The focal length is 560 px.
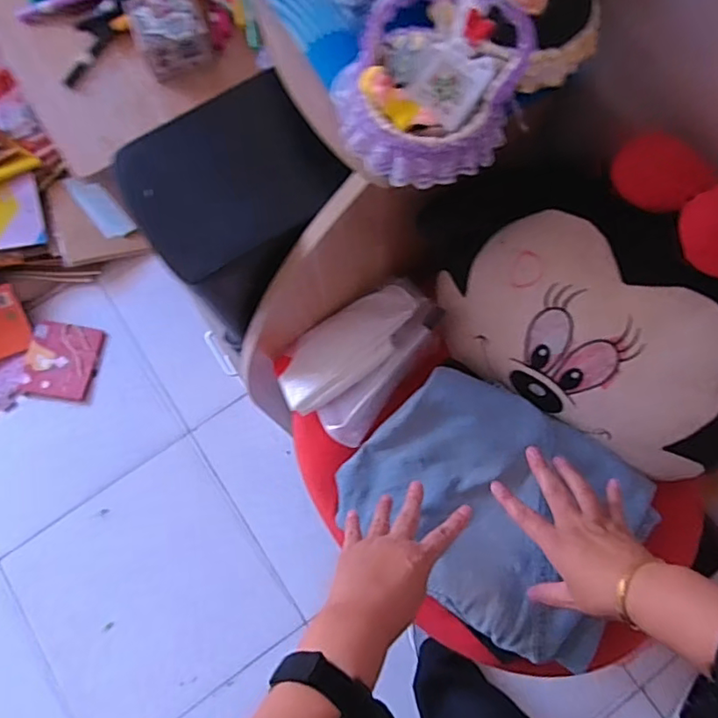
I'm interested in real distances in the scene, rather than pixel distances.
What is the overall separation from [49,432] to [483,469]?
1.224 m

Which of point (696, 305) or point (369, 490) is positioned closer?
point (696, 305)

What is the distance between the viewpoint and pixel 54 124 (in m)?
0.722

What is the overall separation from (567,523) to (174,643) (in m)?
1.154

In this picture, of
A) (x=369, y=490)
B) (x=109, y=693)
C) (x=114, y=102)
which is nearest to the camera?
(x=369, y=490)

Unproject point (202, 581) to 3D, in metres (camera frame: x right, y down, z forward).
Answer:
(-0.377, 0.539, 1.382)

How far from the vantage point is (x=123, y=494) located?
1.376 m

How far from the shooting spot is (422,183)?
46.1 cm

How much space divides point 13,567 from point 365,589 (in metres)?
1.226

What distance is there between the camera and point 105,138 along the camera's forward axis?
725 millimetres

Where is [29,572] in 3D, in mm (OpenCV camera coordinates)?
(-757, 492, 1319)

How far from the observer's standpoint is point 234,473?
1.400 metres

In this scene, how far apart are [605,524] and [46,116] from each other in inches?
31.81

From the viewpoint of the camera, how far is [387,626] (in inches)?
17.47

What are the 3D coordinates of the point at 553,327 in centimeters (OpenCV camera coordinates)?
(20.0, -3.2, 57.4)

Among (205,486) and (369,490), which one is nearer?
(369,490)

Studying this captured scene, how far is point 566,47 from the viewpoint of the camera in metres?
0.462

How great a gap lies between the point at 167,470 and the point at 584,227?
116.5 centimetres

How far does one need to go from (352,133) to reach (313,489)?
0.494 m

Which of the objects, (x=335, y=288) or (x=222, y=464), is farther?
(x=222, y=464)

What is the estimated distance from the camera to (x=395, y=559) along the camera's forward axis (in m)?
0.488

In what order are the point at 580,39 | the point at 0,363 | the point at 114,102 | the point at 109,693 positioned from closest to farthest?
1. the point at 580,39
2. the point at 114,102
3. the point at 109,693
4. the point at 0,363

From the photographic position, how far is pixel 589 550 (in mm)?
498
